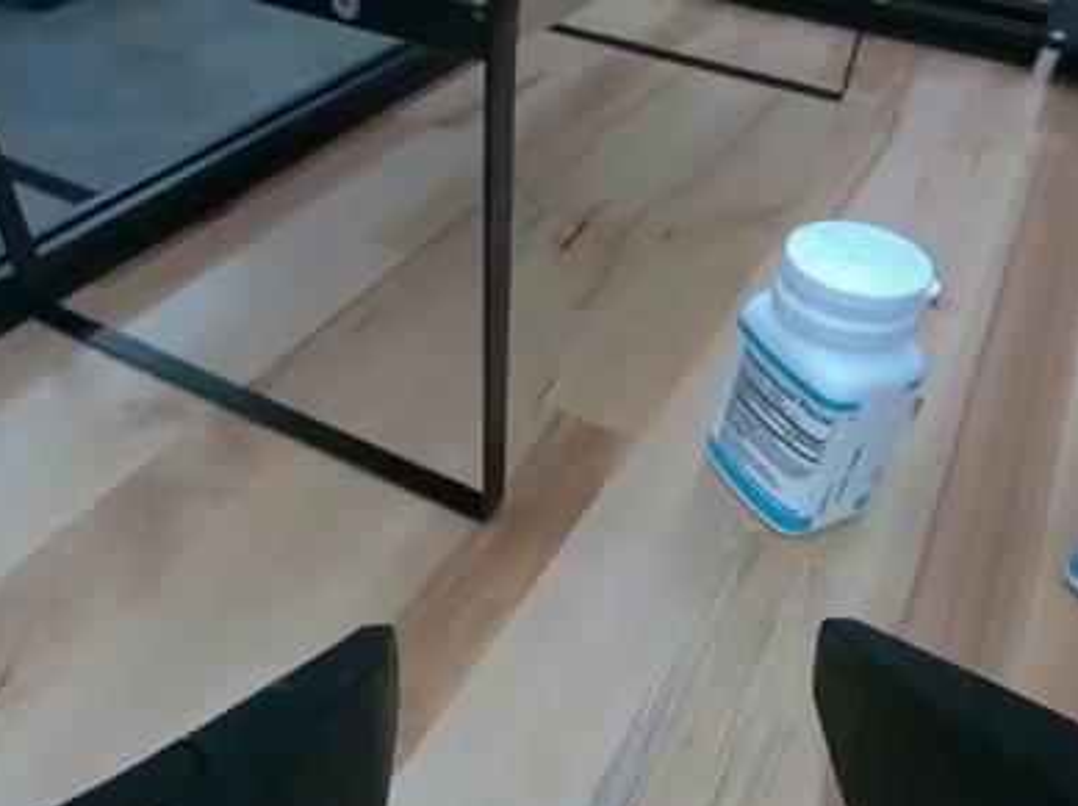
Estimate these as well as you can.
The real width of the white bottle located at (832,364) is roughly 52 millimetres.
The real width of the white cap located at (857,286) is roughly 39 millimetres.
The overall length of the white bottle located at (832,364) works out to 92 millimetres.
